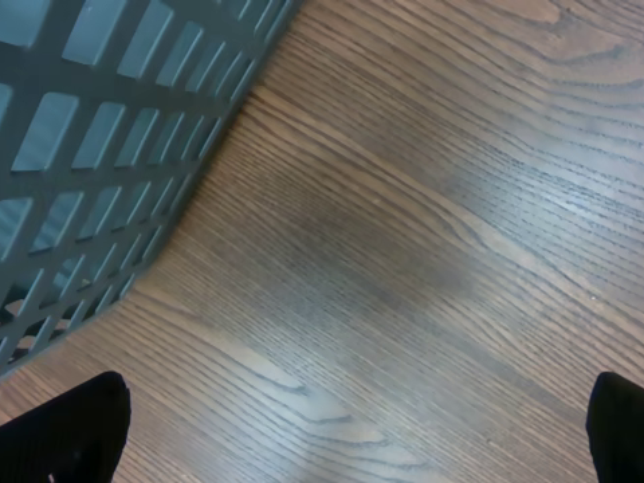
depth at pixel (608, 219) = 10 inches
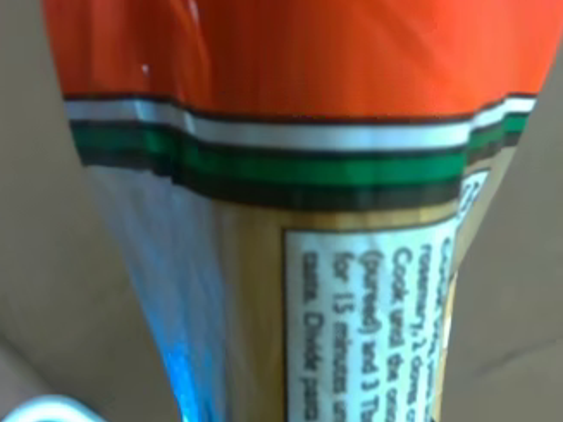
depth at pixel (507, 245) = 9 inches
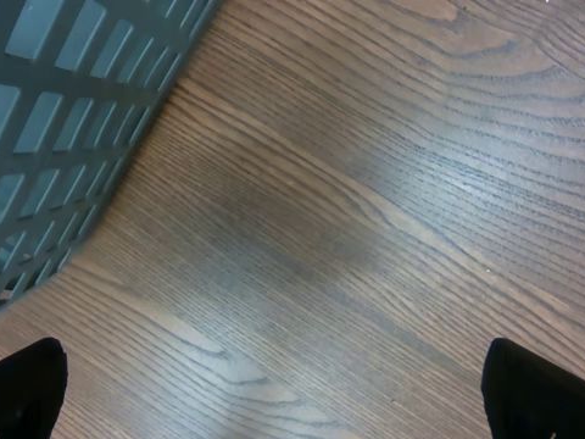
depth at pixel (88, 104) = 7 inches
